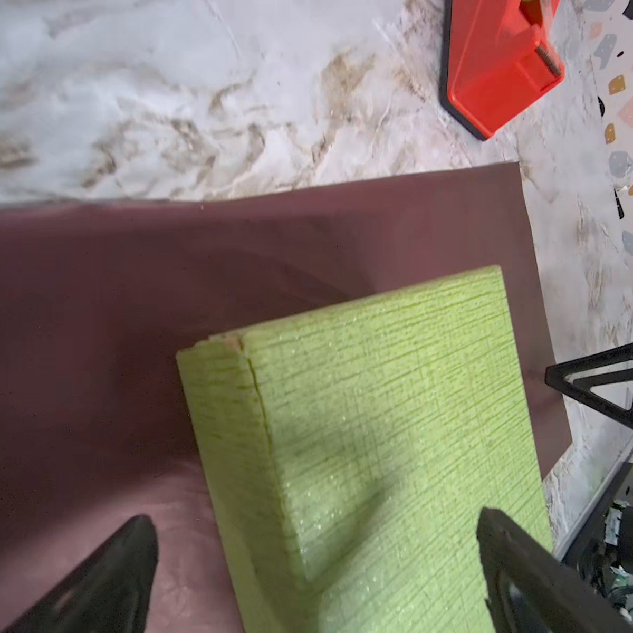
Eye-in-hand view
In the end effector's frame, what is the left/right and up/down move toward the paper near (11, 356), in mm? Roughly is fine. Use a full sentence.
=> The gripper should go 102 mm left and 28 mm up.
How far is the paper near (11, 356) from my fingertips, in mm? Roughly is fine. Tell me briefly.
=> Distance from the fingertips to the paper near (11, 356): 115 mm.
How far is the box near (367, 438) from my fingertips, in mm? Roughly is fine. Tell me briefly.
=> Distance from the fingertips to the box near (367, 438): 29 mm.
